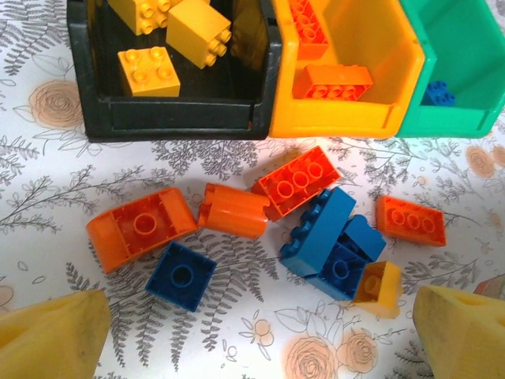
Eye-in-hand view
Would pushing the blue square brick at column 181, row 275 toward the gripper mean moving it rightward in the camera's view? yes
Should I advise someone starting from the loose bricks at column 298, row 180 to search to the right in the image for the blue square brick at column 181, row 275? no
Suppose the small yellow brick at column 377, row 286 stays put and the loose bricks at column 298, row 180 gets nudged toward it. Seen from the camera, does the loose bricks at column 298, row 180 slide left or right? right
